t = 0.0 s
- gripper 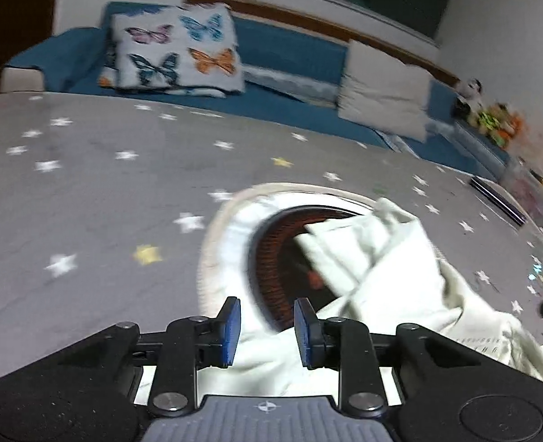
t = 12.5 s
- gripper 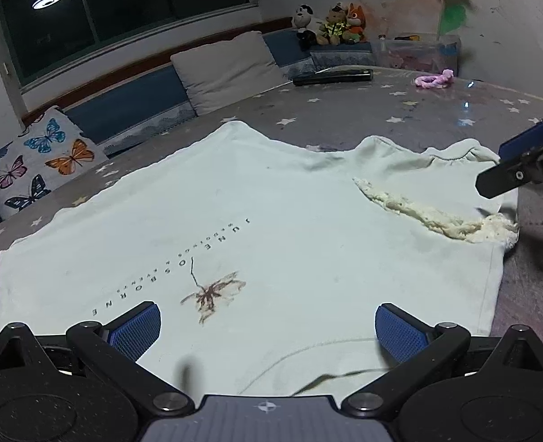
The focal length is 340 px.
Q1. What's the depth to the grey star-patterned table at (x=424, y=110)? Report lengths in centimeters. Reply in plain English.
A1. The z-distance from the camera to the grey star-patterned table at (x=424, y=110) is 40.4 cm.

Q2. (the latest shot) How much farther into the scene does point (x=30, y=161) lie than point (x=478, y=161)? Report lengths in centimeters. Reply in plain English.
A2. Measured from the camera, point (x=30, y=161) sits behind point (x=478, y=161) by 100.5 cm.

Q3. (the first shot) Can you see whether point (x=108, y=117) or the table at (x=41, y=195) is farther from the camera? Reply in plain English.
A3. Checking point (x=108, y=117) against the table at (x=41, y=195), the farther from the camera turns out to be point (x=108, y=117).

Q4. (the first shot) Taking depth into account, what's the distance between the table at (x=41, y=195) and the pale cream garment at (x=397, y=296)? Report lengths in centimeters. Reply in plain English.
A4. distance from the table at (x=41, y=195) to the pale cream garment at (x=397, y=296) is roughly 35.6 cm

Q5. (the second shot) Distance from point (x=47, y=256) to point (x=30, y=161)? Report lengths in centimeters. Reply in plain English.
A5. Taking depth into account, point (x=30, y=161) and point (x=47, y=256) are 133.6 cm apart.

